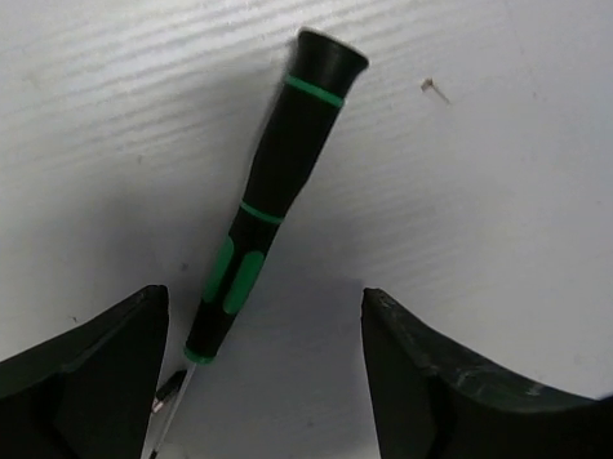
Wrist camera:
line length the surface at [275, 422] to the dark green-banded screwdriver at [270, 204] - 3.0 inches
distance between the surface at [275, 197] and the surface at [432, 183] - 1.9 inches
the dark green-banded screwdriver at [270, 204] depth (from camera) - 5.4 inches
camera-to-surface at [356, 105] distance - 5.6 inches
